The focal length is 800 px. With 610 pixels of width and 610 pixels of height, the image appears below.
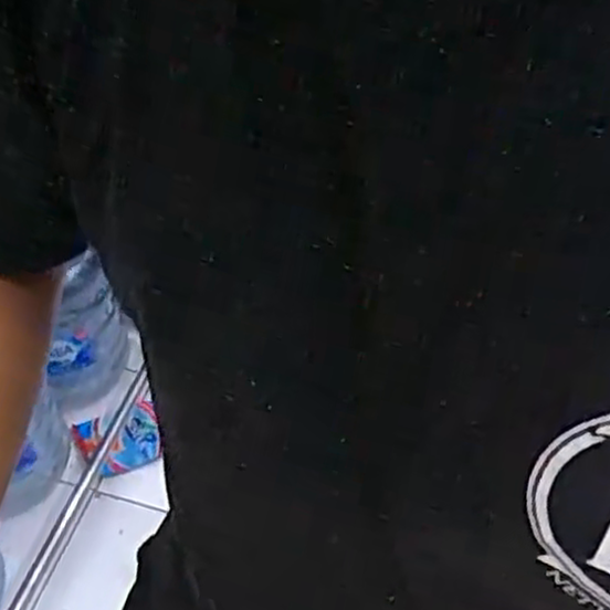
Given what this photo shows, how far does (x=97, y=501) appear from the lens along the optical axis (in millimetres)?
1380

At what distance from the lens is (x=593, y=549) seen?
0.199 meters

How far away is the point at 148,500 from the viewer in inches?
56.40

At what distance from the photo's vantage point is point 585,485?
19.1cm

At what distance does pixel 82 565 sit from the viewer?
1.321 metres

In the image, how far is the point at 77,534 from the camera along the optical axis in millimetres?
1341

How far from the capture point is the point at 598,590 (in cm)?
20.6

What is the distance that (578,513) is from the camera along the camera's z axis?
0.642ft

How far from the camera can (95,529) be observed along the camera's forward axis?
4.467 feet
